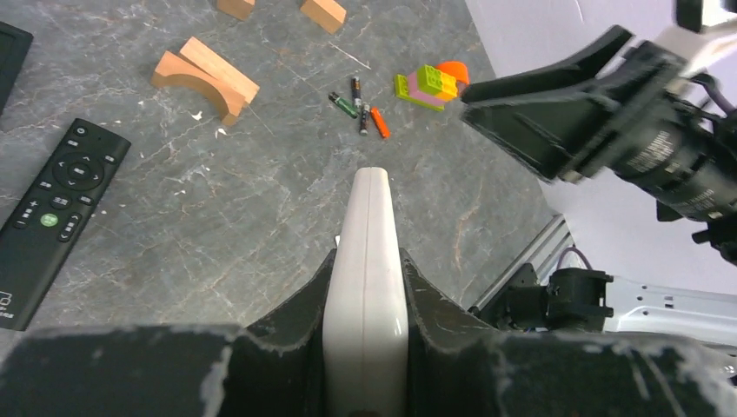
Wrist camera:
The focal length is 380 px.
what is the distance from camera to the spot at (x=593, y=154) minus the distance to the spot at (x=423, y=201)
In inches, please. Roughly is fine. -11 inches, approximately.
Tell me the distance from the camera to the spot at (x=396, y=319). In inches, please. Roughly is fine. Depth: 3 inches.
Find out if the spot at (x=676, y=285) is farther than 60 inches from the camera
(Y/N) N
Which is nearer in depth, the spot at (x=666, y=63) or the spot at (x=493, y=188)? The spot at (x=666, y=63) is the nearer one.
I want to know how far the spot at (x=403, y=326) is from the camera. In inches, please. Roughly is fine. Roughly 3 inches.
